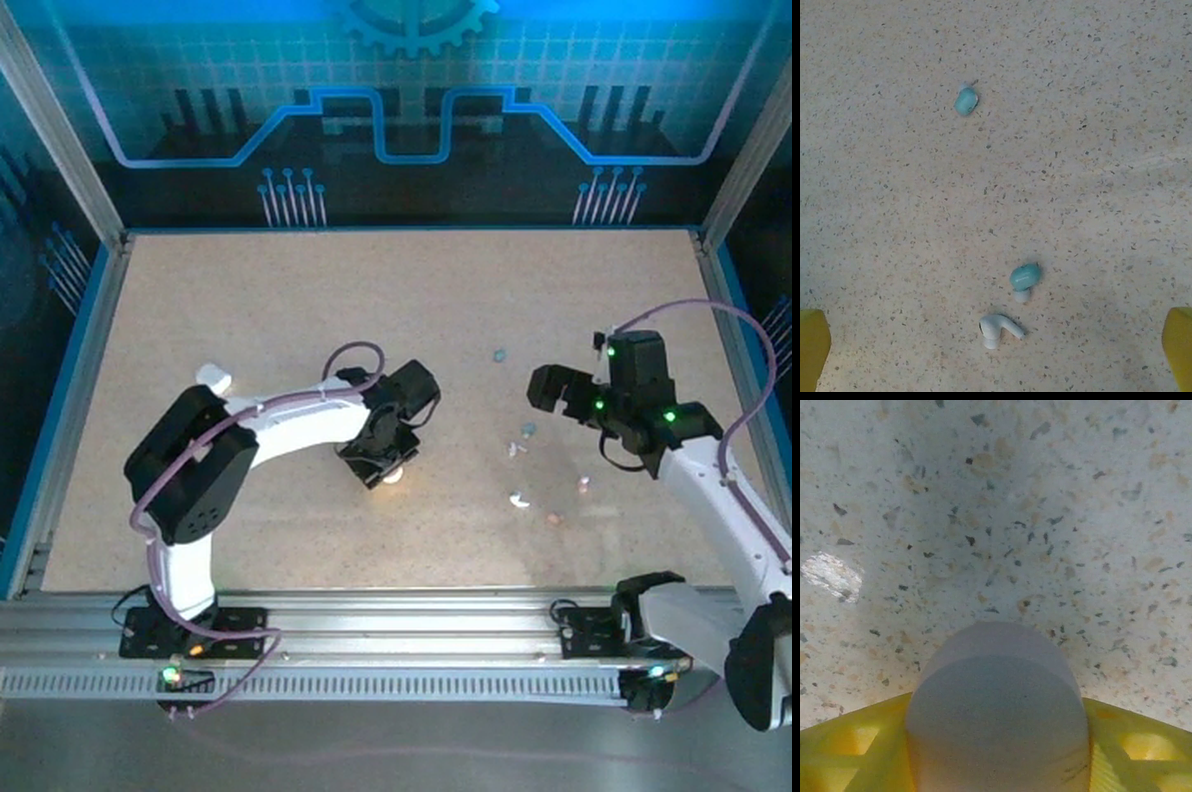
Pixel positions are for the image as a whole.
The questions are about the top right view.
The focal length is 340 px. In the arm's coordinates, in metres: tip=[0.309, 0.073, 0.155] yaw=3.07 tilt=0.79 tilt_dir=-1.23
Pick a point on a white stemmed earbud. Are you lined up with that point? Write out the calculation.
White stemmed earbud: at (997, 329)
Spot straight below the gripper: (1076, 301)
Error right in the picture ≈ -0.054 m
Error up in the picture ≈ -0.019 m
Picture right, in the arm's axes = (cos(yaw), sin(yaw)) = (cos(3.07), sin(3.07)) = (-0.997, 0.072)
Picture up, in the arm's axes = (-sin(yaw), cos(yaw)) = (-0.072, -0.997)
Move = error right * picture right + error up * picture up = -0.054 * (-0.997, 0.072) + (-0.019) * (-0.072, -0.997) = (0.055, 0.015) m
Target = tip + move = (0.309, 0.073) + (0.055, 0.015) = (0.364, 0.088) m
Length of the move = sqrt(0.055^2 + 0.015^2) = 0.057 m
Lined up (within 0.02 m)? 0.057 >= 0.02, so no
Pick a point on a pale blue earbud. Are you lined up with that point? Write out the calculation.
Pale blue earbud: at (1024, 277)
Spot straight below the gripper: (1076, 301)
Error right in the picture ≈ -0.031 m
Error up in the picture ≈ 0.016 m
Picture right, in the arm's axes = (cos(yaw), sin(yaw)) = (cos(3.07), sin(3.07)) = (-0.997, 0.072)
Picture up, in the arm's axes = (-sin(yaw), cos(yaw)) = (-0.072, -0.997)
Move = error right * picture right + error up * picture up = -0.031 * (-0.997, 0.072) + 0.016 * (-0.072, -0.997) = (0.030, -0.018) m
Target = tip + move = (0.309, 0.073) + (0.030, -0.018) = (0.339, 0.055) m
Length of the move = sqrt(0.030^2 + (-0.018)^2) = 0.035 m
Lined up (within 0.02 m)? 0.035 >= 0.02, so no
